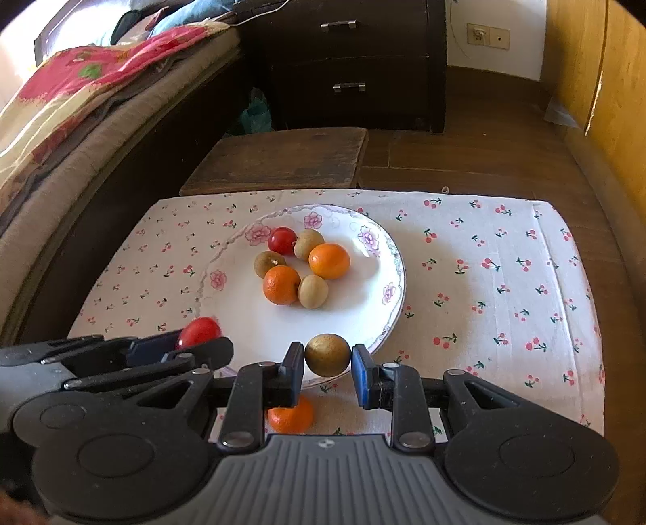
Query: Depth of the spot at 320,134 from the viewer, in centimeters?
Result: approx. 44.2 cm
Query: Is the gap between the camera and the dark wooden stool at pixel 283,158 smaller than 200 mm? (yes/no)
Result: no
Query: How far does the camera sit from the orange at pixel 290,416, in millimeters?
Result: approx. 196 mm
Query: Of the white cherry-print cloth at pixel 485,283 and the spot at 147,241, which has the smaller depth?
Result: the white cherry-print cloth at pixel 485,283
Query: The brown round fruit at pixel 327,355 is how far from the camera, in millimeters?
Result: approx. 136 mm
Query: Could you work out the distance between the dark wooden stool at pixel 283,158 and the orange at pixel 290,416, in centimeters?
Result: approx. 35.7 cm
